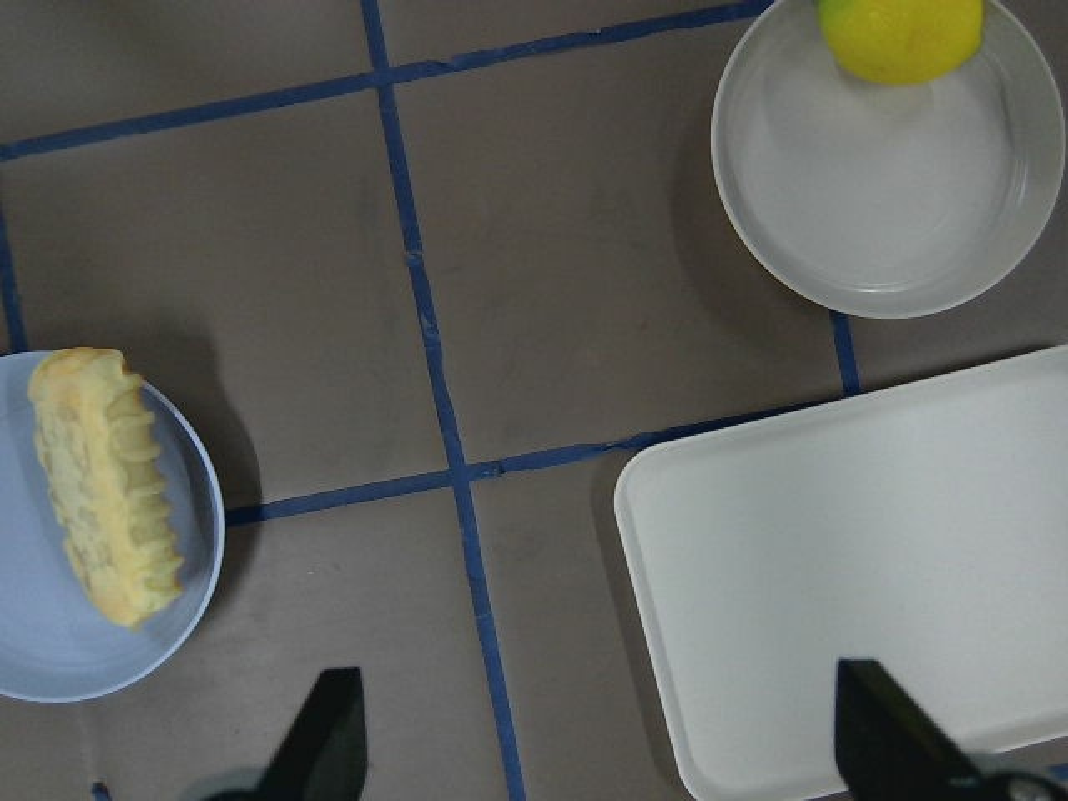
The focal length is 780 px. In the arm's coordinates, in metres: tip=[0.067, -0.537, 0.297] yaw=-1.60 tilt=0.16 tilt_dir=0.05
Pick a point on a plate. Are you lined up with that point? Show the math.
Plate: at (60, 651)
Going straight down, the gripper lands at: (567, 524)
Error right in the picture: about -0.303 m
Error up in the picture: about -0.071 m
Picture right, in the arm's axes = (cos(yaw), sin(yaw)) = (cos(-1.60), sin(-1.60)) = (-0.029, -1.000)
Picture up, in the arm's axes = (-sin(yaw), cos(yaw)) = (1.000, -0.029)
Move = error right * picture right + error up * picture up = -0.303 * (-0.029, -1.000) + (-0.071) * (1.000, -0.029) = (-0.062, 0.305) m
Target = tip + move = (0.067, -0.537) + (-0.062, 0.305) = (0.005, -0.232) m
Length of the move = sqrt((-0.062)^2 + 0.305^2) = 0.311 m
Lined up (within 0.02 m)? 0.311 >= 0.02, so no
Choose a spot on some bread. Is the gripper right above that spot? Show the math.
Bread: at (97, 451)
Going straight down, the gripper lands at: (567, 524)
Error right in the picture: about -0.242 m
Error up in the picture: about 0.048 m
Picture right, in the arm's axes = (cos(yaw), sin(yaw)) = (cos(-1.60), sin(-1.60)) = (-0.029, -1.000)
Picture up, in the arm's axes = (-sin(yaw), cos(yaw)) = (1.000, -0.029)
Move = error right * picture right + error up * picture up = -0.242 * (-0.029, -1.000) + 0.048 * (1.000, -0.029) = (0.055, 0.241) m
Target = tip + move = (0.067, -0.537) + (0.055, 0.241) = (0.122, -0.296) m
Length of the move = sqrt(0.055^2 + 0.241^2) = 0.247 m
Lined up (within 0.02 m)? 0.247 >= 0.02, so no
